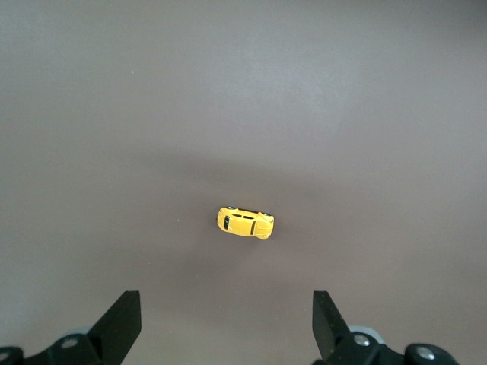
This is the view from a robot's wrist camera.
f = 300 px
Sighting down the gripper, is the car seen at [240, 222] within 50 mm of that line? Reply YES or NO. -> YES
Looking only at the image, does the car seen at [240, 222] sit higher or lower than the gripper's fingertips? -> higher
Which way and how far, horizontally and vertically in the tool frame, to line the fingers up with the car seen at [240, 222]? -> right: 1 mm and down: 36 mm
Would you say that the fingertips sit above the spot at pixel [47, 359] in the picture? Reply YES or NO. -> YES
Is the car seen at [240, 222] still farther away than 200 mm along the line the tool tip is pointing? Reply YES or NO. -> YES
